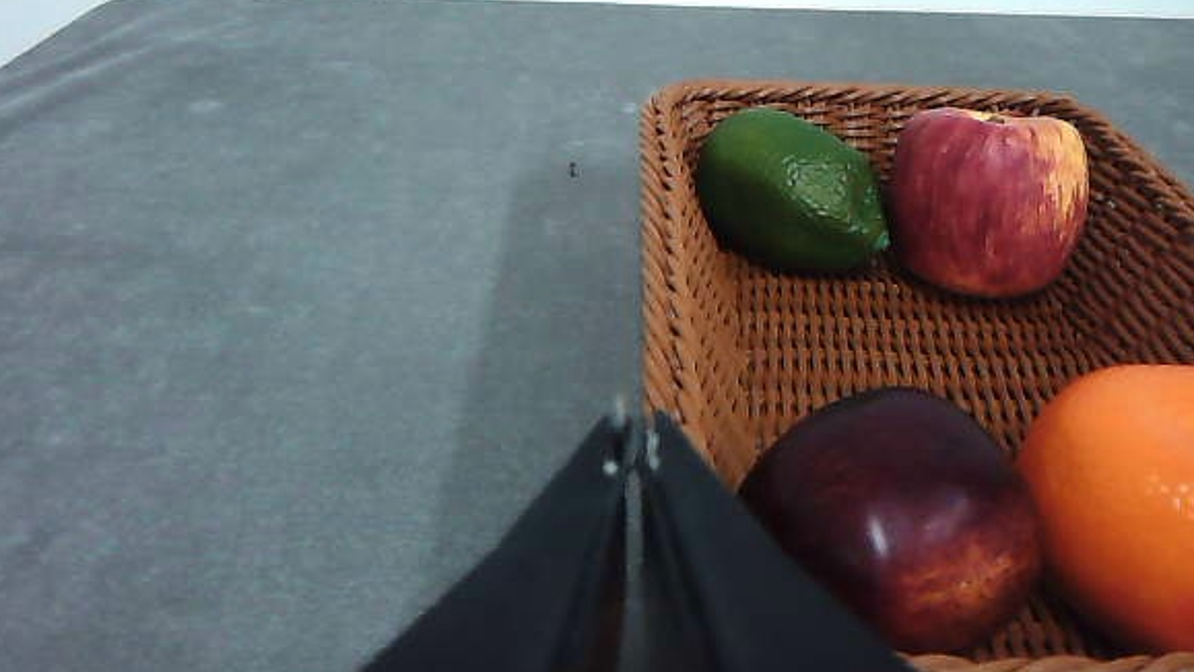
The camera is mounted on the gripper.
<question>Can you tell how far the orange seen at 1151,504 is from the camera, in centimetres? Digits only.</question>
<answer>20.8</answer>
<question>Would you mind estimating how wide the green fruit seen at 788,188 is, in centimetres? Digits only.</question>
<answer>8.3</answer>
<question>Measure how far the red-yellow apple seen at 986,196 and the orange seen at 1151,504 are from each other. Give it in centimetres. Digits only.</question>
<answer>14.2</answer>
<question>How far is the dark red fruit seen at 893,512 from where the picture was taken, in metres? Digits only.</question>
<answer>0.199</answer>
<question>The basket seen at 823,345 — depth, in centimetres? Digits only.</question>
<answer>34.0</answer>
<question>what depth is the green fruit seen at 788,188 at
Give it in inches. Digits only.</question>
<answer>13.9</answer>
